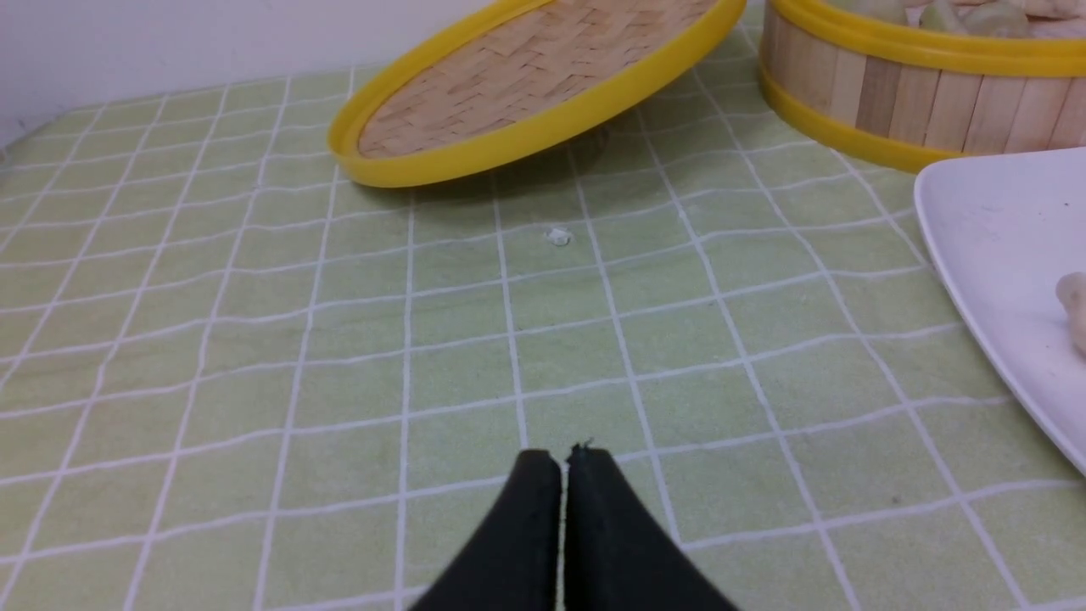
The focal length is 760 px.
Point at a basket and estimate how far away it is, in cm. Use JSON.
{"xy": [906, 96], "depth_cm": 37.8}
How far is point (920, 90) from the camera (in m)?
0.372
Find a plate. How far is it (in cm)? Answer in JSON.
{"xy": [1001, 202], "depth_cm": 35.2}
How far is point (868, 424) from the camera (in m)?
0.283
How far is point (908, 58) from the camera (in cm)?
36.6
